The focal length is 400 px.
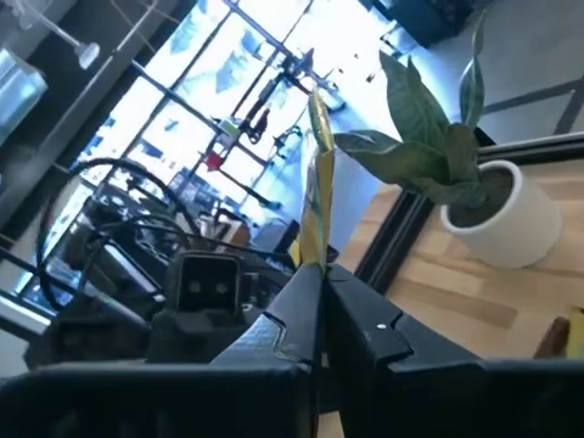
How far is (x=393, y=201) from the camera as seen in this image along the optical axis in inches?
27.57

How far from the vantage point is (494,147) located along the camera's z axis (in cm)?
53.8

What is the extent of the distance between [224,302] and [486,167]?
0.323 m

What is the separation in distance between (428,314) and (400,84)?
270mm

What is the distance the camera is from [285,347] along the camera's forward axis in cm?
6.3

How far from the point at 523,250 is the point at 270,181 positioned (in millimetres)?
3965

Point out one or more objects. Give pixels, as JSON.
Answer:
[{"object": "yellow tea sachet", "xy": [321, 183]}]

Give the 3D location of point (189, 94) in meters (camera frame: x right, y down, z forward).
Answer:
(-1.042, -1.263, 4.002)

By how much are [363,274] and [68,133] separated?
152.25 inches

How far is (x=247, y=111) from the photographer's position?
4.173m

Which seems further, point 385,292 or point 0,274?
point 0,274

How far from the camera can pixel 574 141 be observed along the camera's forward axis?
0.428 m

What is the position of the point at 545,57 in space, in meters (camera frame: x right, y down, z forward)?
(1.309, -0.831, 2.021)

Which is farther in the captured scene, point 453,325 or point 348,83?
point 348,83

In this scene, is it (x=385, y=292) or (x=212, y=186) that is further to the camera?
(x=212, y=186)

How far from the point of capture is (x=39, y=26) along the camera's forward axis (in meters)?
3.375

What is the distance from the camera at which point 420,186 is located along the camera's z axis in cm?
37.7

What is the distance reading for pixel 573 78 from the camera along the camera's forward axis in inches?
69.43
